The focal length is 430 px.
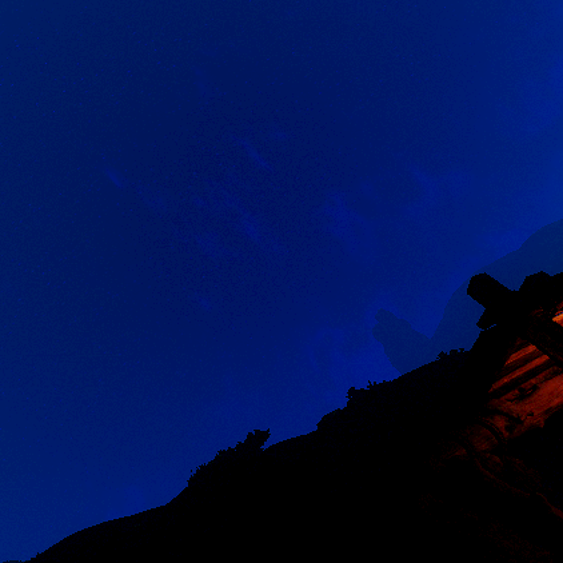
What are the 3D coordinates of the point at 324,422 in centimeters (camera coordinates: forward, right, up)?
(1036, 106, -345)

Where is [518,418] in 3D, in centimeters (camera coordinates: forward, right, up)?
(555, 314, -182)

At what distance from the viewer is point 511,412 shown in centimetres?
567

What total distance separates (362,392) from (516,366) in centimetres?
678

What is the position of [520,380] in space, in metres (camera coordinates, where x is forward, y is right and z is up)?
(6.24, 3.57, -1.48)

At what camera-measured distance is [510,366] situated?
18.4 ft

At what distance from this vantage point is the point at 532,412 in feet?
18.7

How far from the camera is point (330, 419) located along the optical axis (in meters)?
10.3

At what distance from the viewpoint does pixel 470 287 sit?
14.6ft

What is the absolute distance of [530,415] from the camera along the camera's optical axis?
18.6 feet

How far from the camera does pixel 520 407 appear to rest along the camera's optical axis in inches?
227

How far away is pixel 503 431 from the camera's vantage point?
557cm

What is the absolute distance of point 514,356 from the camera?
5630mm
